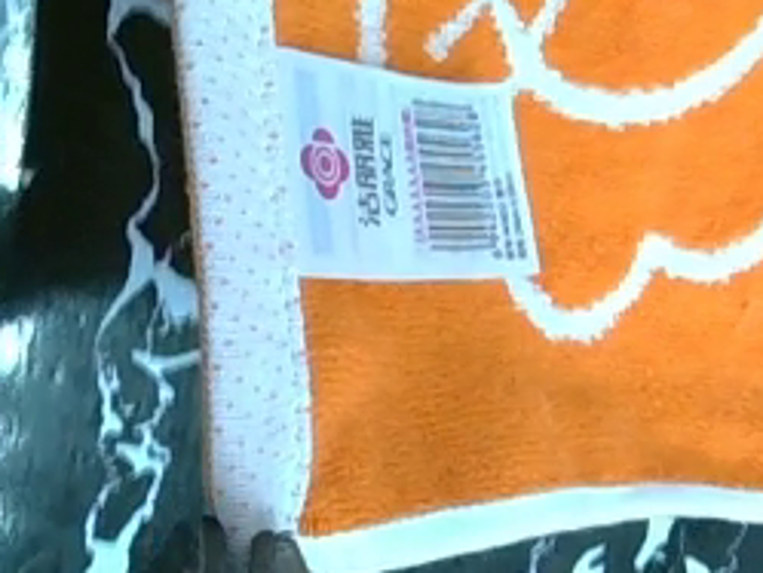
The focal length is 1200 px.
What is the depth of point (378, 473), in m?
0.21
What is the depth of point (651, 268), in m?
0.22
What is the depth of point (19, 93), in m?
0.18
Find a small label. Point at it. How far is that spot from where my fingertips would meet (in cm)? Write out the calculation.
Where the fingertips would meet: at (240, 556), depth ≈ 14.9 cm
Small label: at (406, 160), depth ≈ 19.1 cm
Ahead = object depth − fingertip depth = 19.1 − 14.9 = 4.2 cm
Right of the fingertips ≈ 2.6 cm
Down from the fingertips ≈ -5.8 cm
Total distance = √(ahead² + right² + down²) = √(4.2² + 2.6² + (-5.8)²) = 7.6 cm
